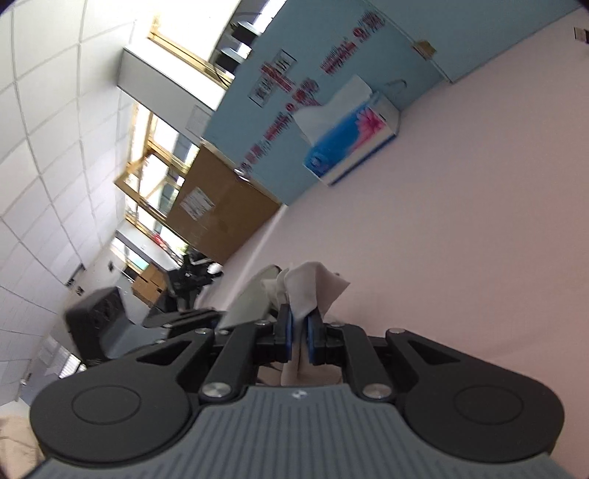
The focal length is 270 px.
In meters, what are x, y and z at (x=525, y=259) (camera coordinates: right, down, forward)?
(0.149, 0.013, 0.128)

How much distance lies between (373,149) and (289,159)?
0.286 metres

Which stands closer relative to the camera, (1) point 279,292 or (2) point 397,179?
(1) point 279,292

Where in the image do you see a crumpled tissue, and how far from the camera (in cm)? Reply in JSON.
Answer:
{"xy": [313, 287], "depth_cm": 12.5}

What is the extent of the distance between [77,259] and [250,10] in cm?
525.3

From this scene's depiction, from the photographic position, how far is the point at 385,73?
451 millimetres

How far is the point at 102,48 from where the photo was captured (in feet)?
6.107

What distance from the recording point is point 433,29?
0.974 feet

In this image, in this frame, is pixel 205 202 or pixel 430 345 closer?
pixel 430 345

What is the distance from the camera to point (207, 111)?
2.663m

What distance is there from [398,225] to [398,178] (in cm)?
9.3

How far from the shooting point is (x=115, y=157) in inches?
148.56

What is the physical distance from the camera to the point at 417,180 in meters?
0.296

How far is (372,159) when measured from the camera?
0.451 metres

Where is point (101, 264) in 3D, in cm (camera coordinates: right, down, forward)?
(-451.7, 55.6, 515.8)

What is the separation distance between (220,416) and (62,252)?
17.603ft

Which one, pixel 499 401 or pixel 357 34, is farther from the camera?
pixel 357 34

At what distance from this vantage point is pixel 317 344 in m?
0.093
